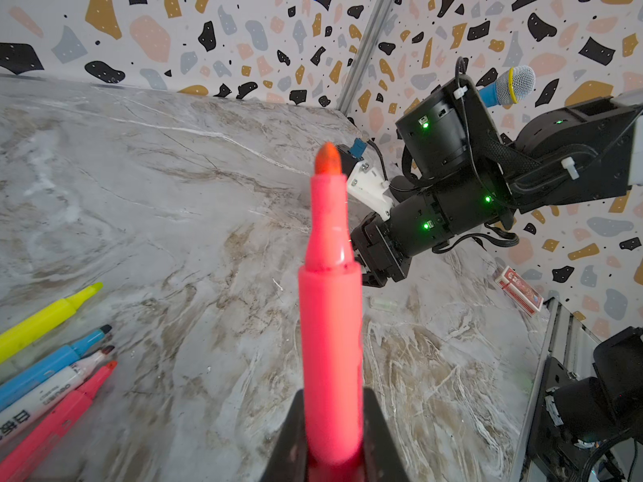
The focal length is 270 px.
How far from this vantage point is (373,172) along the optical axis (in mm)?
299

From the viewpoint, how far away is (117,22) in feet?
1.433

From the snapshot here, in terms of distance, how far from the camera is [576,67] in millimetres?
474

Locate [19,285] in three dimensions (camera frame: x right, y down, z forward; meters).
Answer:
(-0.237, 0.033, 0.230)

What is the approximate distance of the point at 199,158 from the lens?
1.357 feet

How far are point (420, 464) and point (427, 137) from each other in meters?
0.287

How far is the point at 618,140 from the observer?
177 millimetres

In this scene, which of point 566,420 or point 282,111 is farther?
point 282,111

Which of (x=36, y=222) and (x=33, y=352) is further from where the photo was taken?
(x=36, y=222)

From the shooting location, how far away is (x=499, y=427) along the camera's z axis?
12.08 inches

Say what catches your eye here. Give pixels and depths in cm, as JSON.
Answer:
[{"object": "bright pink pen", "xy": [330, 325], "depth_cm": 5.8}, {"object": "marble table", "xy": [166, 187], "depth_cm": 35.3}, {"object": "white pen", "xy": [29, 412], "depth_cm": 17.4}, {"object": "light blue pen", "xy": [29, 381], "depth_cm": 18.5}, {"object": "yellow pen", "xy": [29, 329], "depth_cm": 20.4}]

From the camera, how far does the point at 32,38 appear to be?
39.9 cm

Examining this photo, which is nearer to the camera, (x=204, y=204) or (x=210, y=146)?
(x=204, y=204)

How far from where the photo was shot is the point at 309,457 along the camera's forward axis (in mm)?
68

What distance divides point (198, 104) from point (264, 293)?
380 millimetres

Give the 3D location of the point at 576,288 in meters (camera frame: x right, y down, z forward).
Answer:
(0.547, 0.095, 0.539)

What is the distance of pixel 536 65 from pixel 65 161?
76.7cm

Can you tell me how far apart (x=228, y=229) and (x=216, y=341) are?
0.137 m
